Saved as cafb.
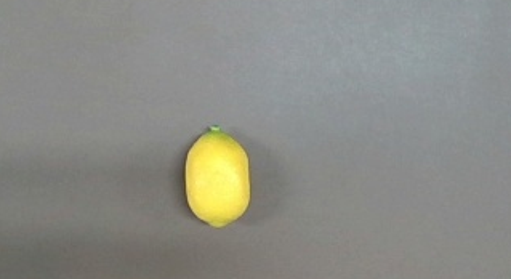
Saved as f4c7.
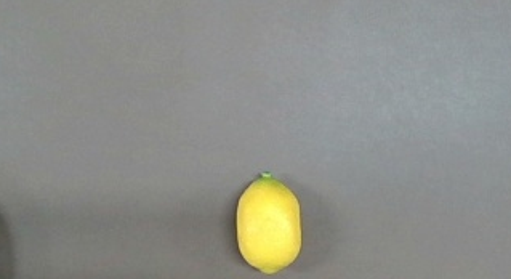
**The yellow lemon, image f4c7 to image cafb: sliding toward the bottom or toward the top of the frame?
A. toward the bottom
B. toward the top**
B. toward the top

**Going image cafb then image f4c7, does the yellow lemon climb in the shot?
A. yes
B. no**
B. no

